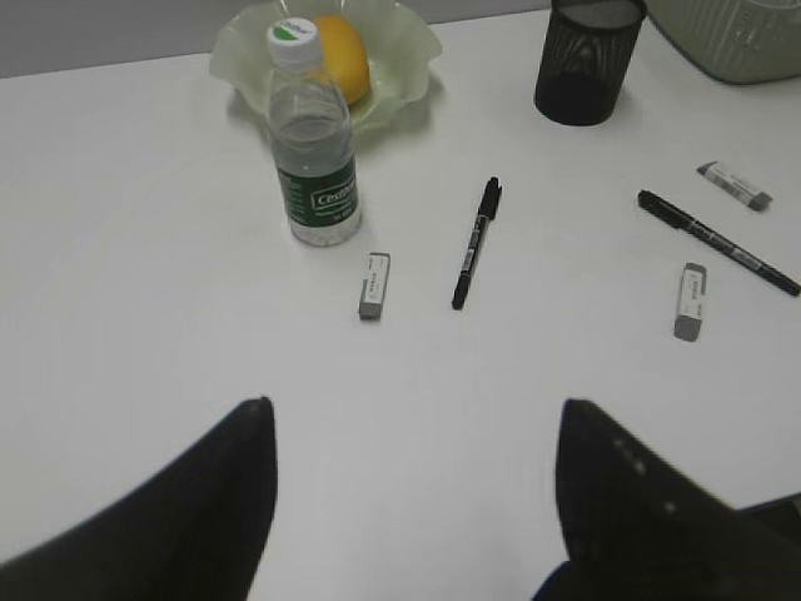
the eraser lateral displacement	2.5 cm to the left
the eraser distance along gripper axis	32.1 cm
